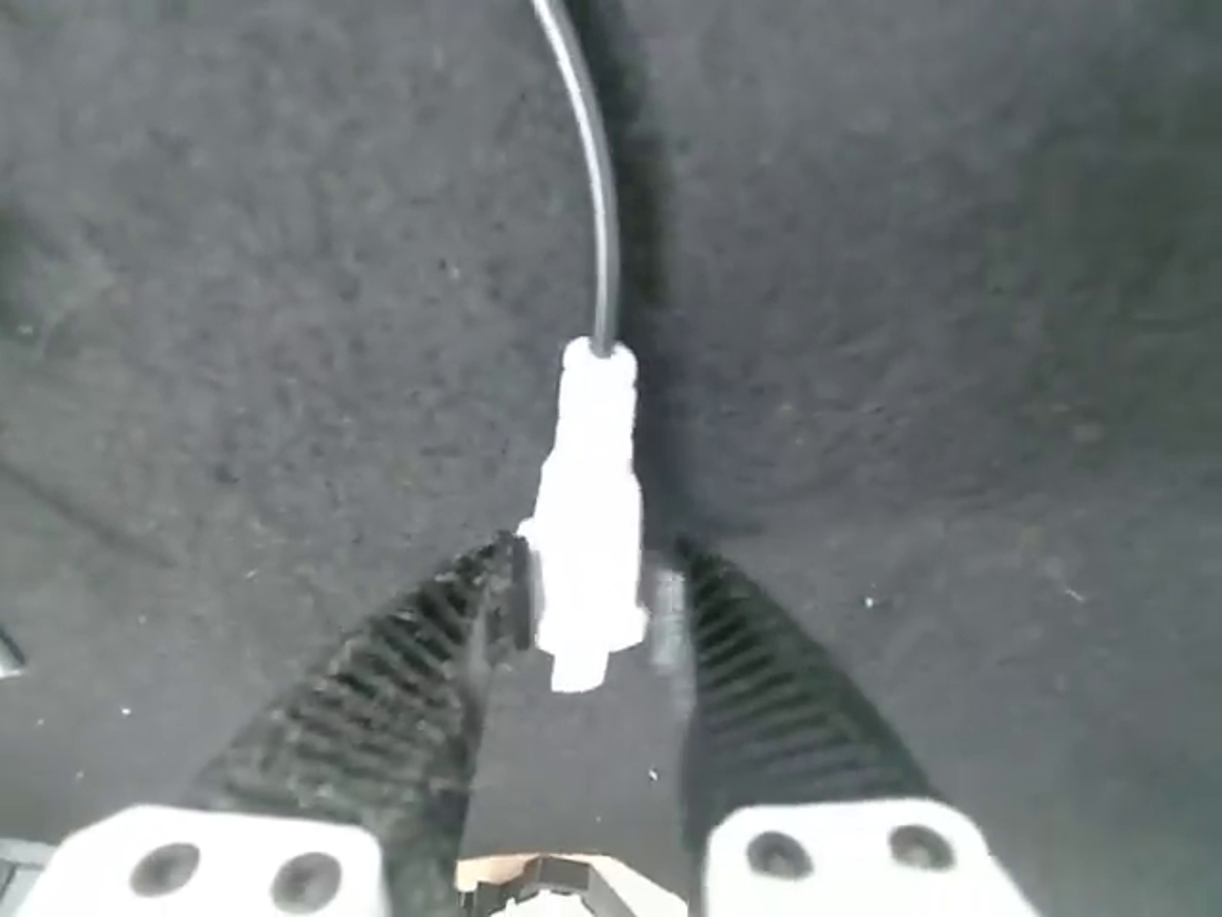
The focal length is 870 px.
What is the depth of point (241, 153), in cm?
9.8
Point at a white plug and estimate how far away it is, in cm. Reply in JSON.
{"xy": [583, 530], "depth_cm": 10.9}
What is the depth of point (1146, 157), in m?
0.089
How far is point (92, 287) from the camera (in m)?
0.111
